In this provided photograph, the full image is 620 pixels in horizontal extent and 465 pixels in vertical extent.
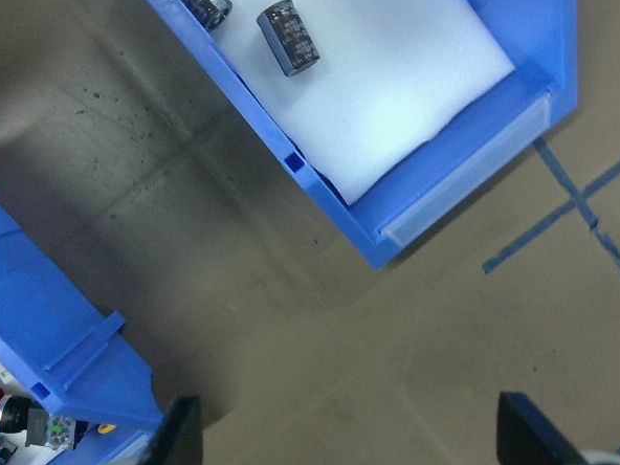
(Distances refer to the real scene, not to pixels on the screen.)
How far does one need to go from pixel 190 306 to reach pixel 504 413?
13.29 inches

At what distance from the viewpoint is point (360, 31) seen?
0.38m

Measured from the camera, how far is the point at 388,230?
360mm

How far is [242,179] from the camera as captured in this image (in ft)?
1.37

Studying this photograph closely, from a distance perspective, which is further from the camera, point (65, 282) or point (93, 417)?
point (65, 282)

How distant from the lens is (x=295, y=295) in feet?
1.43

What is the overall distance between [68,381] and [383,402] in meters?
0.27

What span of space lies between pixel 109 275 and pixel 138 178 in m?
0.09

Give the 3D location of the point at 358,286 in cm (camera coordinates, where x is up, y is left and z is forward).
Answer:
(-4.9, -4.4, 43.6)

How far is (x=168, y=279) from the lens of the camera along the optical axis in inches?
16.92

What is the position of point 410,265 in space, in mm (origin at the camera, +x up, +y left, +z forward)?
(-30, -90, 434)

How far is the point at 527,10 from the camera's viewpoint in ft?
1.13

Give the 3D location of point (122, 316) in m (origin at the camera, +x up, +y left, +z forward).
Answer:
(-0.075, 0.168, 0.434)

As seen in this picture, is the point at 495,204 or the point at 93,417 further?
the point at 495,204

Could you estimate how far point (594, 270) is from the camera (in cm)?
43.9

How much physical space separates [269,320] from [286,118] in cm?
17.9

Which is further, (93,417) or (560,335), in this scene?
(560,335)

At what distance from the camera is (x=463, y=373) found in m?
0.45

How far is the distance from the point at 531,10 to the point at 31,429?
496 mm

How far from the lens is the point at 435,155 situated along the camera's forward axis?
38.4cm

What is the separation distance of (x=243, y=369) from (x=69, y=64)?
30.0 centimetres
